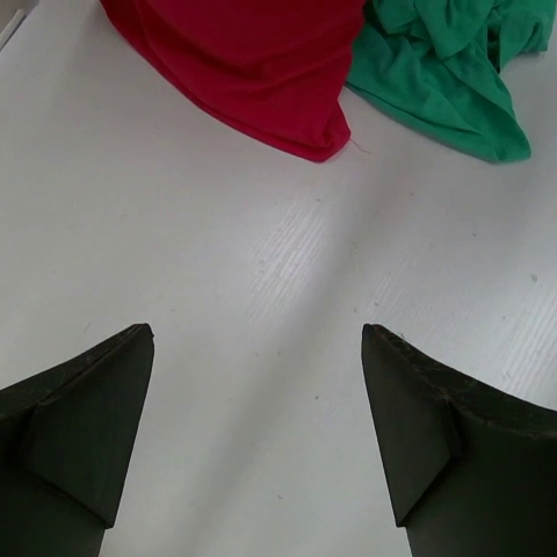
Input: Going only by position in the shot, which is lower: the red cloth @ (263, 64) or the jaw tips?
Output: the jaw tips
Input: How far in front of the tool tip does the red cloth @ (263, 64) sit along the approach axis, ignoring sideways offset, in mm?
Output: 335
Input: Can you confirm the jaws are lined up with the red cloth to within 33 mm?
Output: nope
